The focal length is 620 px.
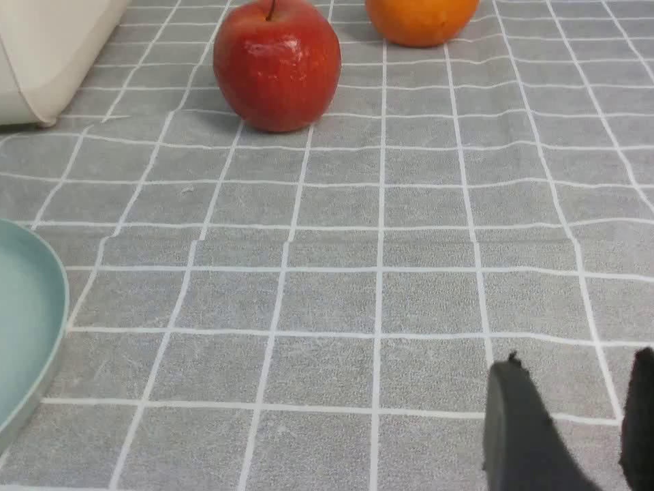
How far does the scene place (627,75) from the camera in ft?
1.445

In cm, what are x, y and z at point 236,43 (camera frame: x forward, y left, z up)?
(37.2, 5.4, 12.0)

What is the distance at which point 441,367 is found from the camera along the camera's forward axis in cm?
26.0

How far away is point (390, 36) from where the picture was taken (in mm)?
490

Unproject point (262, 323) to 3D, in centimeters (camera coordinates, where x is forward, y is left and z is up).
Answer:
(28.6, 3.0, -3.6)

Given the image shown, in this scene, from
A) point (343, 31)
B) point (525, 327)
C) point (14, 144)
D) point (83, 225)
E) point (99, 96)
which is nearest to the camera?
point (525, 327)

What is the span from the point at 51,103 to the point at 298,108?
0.519 feet

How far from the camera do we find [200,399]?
10.10 inches

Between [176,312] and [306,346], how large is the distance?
0.067 metres

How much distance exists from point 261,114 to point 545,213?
0.595 ft

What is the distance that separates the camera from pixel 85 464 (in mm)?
238

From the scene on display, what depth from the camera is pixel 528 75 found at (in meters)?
0.448

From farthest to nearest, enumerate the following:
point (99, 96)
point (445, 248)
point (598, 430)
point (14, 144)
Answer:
point (99, 96)
point (14, 144)
point (445, 248)
point (598, 430)

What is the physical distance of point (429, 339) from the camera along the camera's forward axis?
272 millimetres

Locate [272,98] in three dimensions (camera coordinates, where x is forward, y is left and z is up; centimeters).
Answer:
(37.9, 3.3, 9.0)

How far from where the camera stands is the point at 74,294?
1.009 ft

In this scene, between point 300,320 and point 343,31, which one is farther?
point 343,31

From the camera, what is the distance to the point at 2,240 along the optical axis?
1.055 feet

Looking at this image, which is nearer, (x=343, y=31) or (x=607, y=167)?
(x=607, y=167)

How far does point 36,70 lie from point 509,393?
1.228 ft

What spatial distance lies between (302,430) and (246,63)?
22.4 cm

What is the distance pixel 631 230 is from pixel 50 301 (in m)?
0.289

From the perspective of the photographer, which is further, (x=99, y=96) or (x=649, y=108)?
(x=99, y=96)
